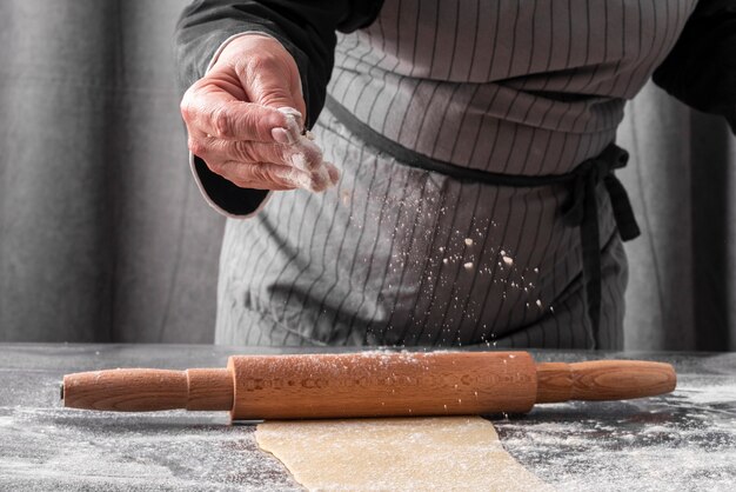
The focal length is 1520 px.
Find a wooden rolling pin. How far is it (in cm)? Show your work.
Pixel: (367, 385)
Edge pixels: (61, 390), (673, 380)
Size in the image = √((673 − 61)² + (390 − 380)²) = 612 px
Physical size ≈ 42.1 cm
Distance from the camera = focal length × physical size ÷ size in the image = 1520 × 42.1 ÷ 612 = 104.6 cm
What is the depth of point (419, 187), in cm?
132.1
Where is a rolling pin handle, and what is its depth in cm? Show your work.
Pixel: (603, 380)
Edge pixels: (537, 383), (676, 377)
Size in the image = √((676 − 537)² + (383 − 377)²) = 139 px
Physical size ≈ 10.0 cm
Distance from the camera = focal length × physical size ÷ size in the image = 1520 × 10.0 ÷ 139 = 109.4 cm
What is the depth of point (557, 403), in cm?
111.9
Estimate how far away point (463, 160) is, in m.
1.316
